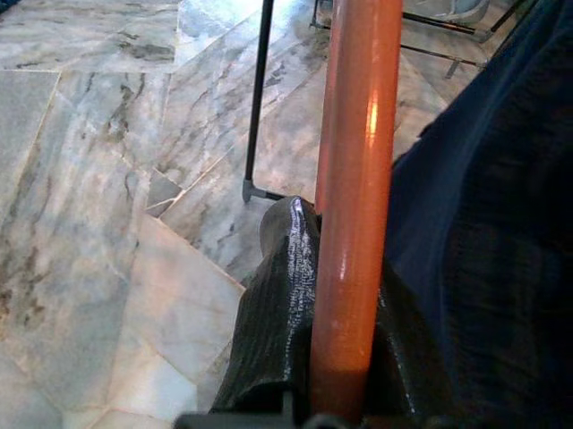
Operator: Tell me how far into the scene point (175, 363) sits, measured from the camera. Tell me briefly.
Robot: The distance between the lens and point (175, 363) is 70.8cm.
Operator: Tell me how far into the scene point (126, 309) sits, measured from the camera. Tell me briefly.
Robot: The distance between the lens and point (126, 309) is 74.5cm.
Operator: Tell me how far into the scene point (121, 311) sits, measured from the camera. Tell me briefly.
Robot: The distance between the lens and point (121, 311) is 74.3cm.
Operator: Tell me how far into the scene point (151, 31) sits, measured from the camera. Tell me briefly.
Robot: The distance between the lens and point (151, 31) is 107.9cm.
